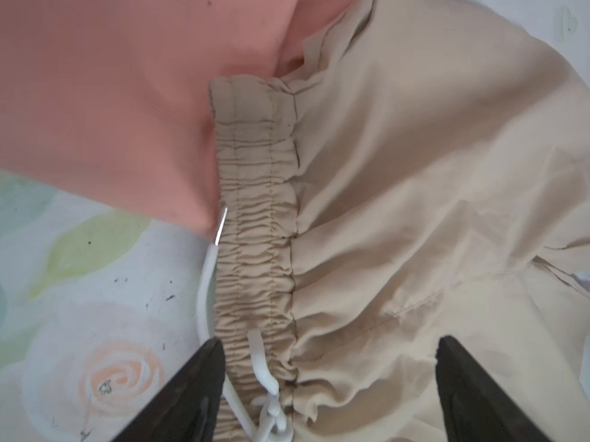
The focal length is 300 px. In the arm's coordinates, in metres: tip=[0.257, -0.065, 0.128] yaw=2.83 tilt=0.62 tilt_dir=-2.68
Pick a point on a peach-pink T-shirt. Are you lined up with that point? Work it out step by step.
Peach-pink T-shirt: at (77, 67)
Going straight down, the gripper lands at: (267, 283)
Offset right in the picture ≈ -0.078 m
Offset up in the picture ≈ 0.098 m
Picture right, in the arm's axes = (cos(yaw), sin(yaw)) = (cos(2.83), sin(2.83)) = (-0.952, 0.307)
Picture up, in the arm's axes = (-sin(yaw), cos(yaw)) = (-0.307, -0.952)
Move = offset right × picture right + offset up × picture up = -0.078 × (-0.952, 0.307) + 0.098 × (-0.307, -0.952) = (0.044, -0.117) m
Target = tip + move = (0.257, -0.065) + (0.044, -0.117) = (0.301, -0.182) m
Length of the move = √(0.044² + (-0.117)²) = 0.125 m
Lined up (within 0.02 m)? 0.125 ≥ 0.02, so no
